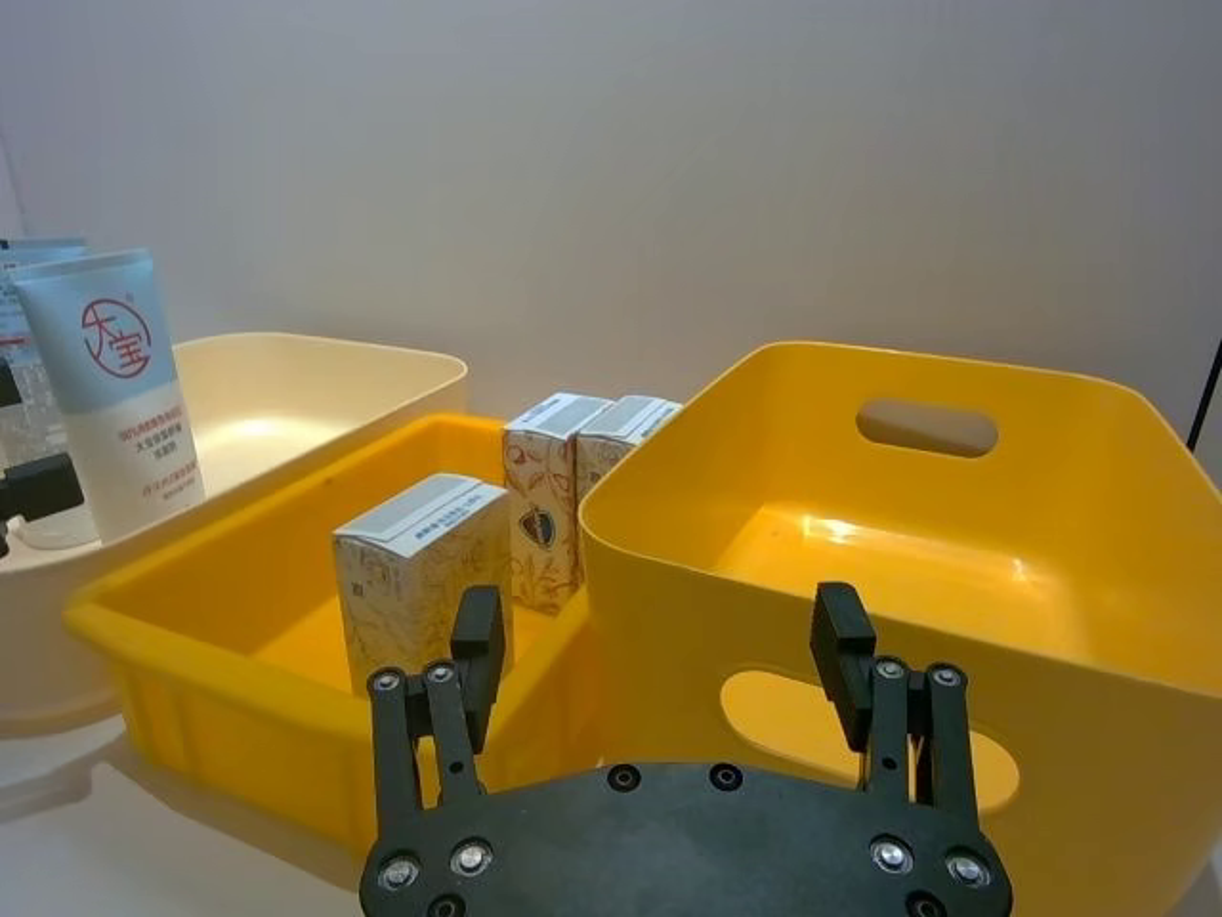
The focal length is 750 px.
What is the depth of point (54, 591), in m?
0.28
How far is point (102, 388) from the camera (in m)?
0.34
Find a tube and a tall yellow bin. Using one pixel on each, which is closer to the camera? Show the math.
Tube: at (96, 316), depth ≈ 34.3 cm
Tall yellow bin: at (1045, 558), depth ≈ 42.9 cm
Depths: 34.3 < 42.9
Closer: tube
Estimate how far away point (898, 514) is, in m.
0.47
